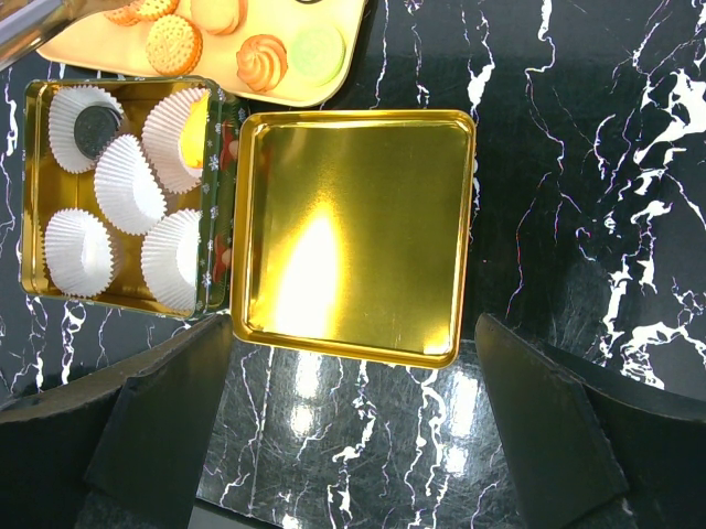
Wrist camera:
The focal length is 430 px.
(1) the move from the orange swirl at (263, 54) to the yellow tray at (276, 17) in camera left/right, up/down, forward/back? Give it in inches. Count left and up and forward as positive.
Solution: -0.3, 1.3, 0.3
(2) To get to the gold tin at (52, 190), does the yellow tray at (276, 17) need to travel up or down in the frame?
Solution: down
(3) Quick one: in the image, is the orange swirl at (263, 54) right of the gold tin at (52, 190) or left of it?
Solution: right
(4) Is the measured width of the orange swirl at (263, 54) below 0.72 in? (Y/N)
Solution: N
